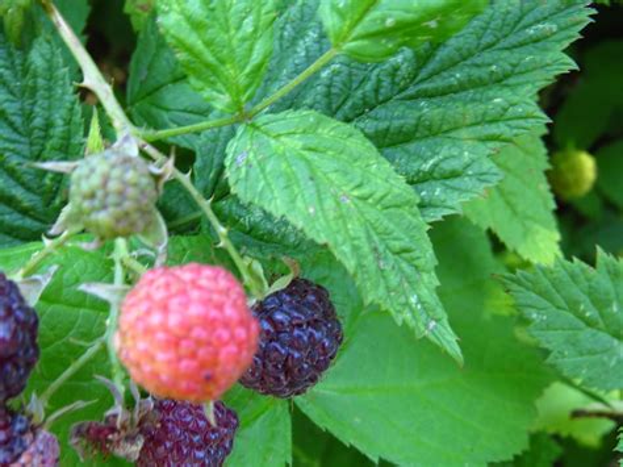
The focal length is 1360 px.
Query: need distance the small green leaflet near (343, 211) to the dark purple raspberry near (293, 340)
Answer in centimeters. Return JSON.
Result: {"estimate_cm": 1.6}
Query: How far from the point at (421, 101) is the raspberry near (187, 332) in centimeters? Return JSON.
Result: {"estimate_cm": 5.2}
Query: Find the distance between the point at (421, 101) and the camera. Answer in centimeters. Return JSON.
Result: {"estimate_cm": 16.4}
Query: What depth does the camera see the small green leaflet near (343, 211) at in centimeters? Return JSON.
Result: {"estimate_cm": 14.4}
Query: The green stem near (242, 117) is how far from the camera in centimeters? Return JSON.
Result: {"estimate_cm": 15.1}
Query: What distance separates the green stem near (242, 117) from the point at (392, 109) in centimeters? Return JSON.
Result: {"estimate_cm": 2.2}
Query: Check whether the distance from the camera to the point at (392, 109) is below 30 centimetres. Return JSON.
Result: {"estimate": true}
